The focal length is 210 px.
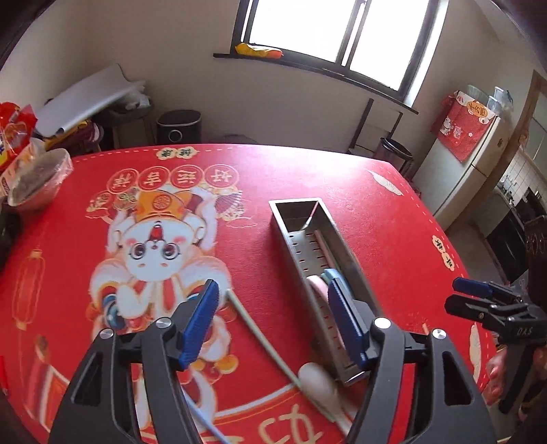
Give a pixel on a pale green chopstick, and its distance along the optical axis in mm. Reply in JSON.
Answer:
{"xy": [259, 338], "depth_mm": 229}

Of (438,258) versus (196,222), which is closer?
(196,222)

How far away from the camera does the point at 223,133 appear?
3.803 ft

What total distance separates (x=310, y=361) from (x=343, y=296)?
0.187 meters

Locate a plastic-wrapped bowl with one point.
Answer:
(37, 181)

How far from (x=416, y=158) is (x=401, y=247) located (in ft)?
6.086

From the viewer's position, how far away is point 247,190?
1.331 ft

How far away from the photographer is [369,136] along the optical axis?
139.1 centimetres

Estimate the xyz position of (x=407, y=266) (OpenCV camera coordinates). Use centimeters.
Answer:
(27.4, 8.0, 35.8)

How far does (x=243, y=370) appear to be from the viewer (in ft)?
0.664

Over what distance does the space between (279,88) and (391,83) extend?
1.008 meters

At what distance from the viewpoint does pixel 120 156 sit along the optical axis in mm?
404

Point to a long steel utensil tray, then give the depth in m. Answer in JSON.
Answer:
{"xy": [345, 252], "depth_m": 0.305}

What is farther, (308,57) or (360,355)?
(308,57)

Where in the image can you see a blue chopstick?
(205, 423)

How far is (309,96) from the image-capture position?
1081 millimetres

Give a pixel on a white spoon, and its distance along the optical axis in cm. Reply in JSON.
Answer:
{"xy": [317, 379], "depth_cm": 19.3}

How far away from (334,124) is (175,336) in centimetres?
148.4

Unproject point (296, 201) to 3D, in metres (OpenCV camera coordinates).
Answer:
(0.041, -0.043, 0.349)

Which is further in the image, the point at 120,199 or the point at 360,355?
the point at 120,199

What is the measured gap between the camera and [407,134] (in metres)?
1.406

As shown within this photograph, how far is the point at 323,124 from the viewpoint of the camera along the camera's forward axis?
1258mm
